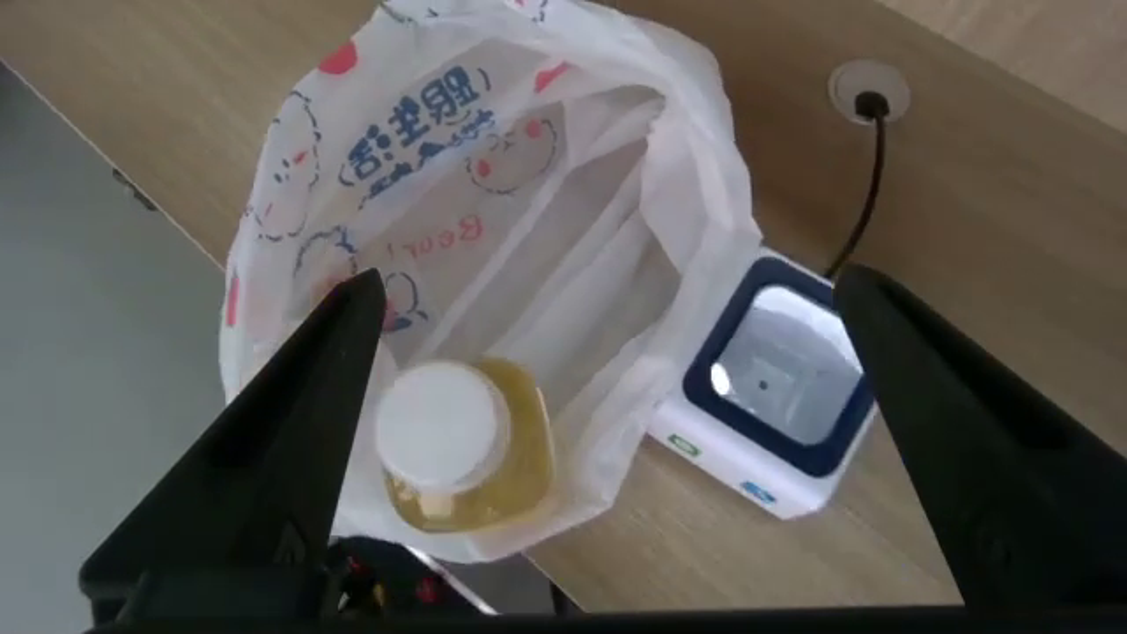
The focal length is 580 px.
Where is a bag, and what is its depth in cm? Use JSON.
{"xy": [502, 161], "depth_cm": 39.1}
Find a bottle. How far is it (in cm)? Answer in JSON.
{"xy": [464, 437], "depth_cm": 16.3}
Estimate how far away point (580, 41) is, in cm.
30.8
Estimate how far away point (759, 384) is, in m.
0.28
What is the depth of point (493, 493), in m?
0.18
